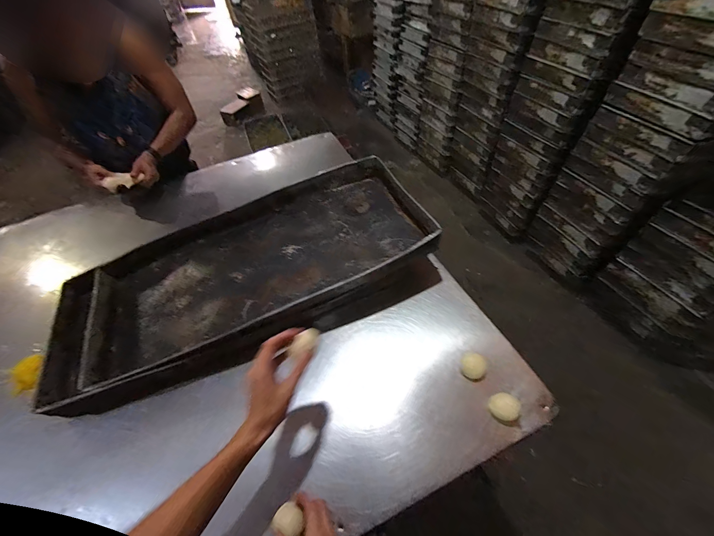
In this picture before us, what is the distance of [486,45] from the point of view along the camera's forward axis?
1.485 m

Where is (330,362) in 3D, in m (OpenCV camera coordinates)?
(-0.056, 0.201, 0.652)

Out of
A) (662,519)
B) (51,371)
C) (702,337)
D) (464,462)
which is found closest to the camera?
(464,462)

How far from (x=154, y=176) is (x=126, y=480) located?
87.0 centimetres

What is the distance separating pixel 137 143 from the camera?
1.100 meters

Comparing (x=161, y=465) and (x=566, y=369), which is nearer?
(x=161, y=465)

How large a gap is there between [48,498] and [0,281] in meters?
0.628

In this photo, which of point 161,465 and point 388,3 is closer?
point 161,465

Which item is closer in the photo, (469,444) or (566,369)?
(469,444)

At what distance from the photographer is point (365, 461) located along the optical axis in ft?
1.802

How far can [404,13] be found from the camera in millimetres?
2052

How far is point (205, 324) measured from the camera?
27.65 inches

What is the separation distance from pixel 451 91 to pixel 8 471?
88.64 inches

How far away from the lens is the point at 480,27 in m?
1.489

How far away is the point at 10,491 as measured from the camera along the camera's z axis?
0.555 meters

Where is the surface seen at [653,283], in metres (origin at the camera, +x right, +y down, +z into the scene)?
(1.175, 0.060, 1.213)

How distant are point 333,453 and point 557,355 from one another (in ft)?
4.842

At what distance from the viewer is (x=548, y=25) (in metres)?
1.239

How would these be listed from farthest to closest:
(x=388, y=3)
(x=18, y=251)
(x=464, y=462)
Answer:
1. (x=388, y=3)
2. (x=18, y=251)
3. (x=464, y=462)

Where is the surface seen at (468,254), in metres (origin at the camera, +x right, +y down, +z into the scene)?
(0.688, -0.081, 1.892)

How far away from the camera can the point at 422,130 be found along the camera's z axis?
2217mm

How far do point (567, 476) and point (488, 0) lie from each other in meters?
2.032

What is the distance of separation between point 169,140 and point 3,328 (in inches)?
27.31
